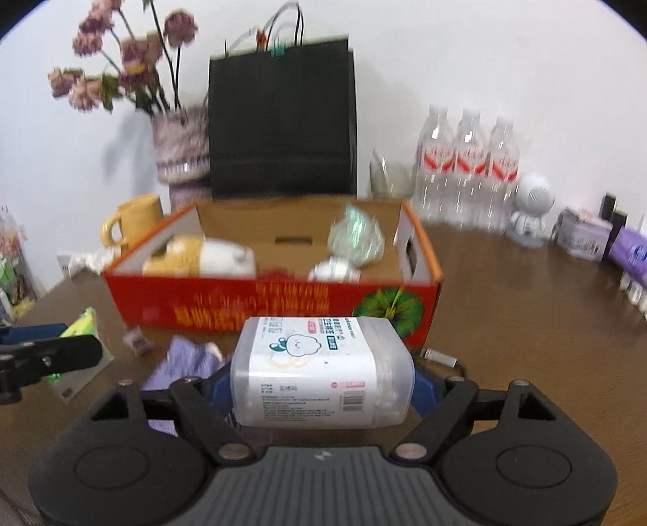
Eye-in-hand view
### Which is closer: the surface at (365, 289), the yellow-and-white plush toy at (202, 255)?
the surface at (365, 289)

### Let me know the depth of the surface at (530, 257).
42.7 cm

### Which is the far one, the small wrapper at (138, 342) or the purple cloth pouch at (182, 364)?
the small wrapper

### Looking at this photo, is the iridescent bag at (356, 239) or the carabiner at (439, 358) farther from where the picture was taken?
the iridescent bag

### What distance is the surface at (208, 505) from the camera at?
3.8 cm

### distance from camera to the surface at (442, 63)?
39.9 cm

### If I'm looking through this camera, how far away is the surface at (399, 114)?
47.7 cm

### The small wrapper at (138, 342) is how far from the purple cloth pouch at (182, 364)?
10.7 cm

